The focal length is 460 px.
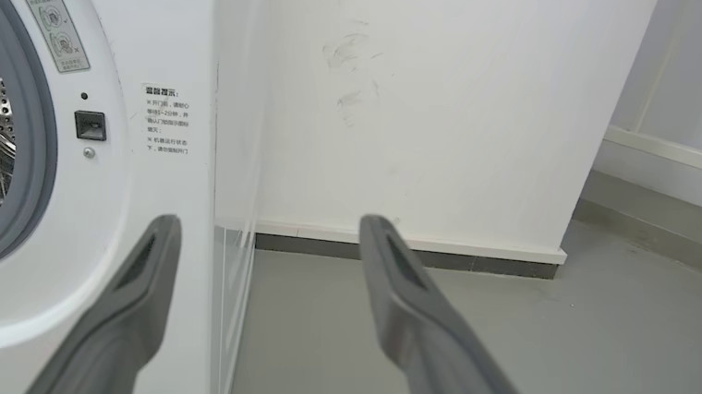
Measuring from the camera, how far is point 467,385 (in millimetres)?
76

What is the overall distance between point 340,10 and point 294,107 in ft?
0.660

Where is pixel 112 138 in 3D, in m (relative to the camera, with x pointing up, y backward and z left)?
(0.045, -0.324, 0.181)

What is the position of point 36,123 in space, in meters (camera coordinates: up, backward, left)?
(0.058, -0.313, 0.239)

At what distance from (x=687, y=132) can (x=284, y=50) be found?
1.227 metres

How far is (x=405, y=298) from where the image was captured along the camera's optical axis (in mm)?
90

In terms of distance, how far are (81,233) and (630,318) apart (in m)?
1.083

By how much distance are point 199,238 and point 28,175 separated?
5.94 inches

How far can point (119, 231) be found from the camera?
343 mm

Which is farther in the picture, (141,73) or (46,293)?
(46,293)

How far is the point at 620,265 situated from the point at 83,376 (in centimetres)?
137.9

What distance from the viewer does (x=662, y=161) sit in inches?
60.70

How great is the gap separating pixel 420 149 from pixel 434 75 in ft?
0.491

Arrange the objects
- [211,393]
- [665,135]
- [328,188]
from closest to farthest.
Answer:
[211,393] → [328,188] → [665,135]

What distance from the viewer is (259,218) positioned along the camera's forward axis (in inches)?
40.75

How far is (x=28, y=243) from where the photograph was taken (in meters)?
0.363

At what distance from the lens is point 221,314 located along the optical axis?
0.454 meters

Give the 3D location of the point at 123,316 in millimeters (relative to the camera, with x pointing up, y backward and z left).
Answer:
(-22, -77, 41)

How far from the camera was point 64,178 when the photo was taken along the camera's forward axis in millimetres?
339

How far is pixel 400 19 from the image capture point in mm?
875

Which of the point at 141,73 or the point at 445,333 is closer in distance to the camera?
the point at 445,333

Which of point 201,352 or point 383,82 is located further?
point 383,82

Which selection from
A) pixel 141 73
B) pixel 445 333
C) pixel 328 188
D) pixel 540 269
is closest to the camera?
pixel 445 333
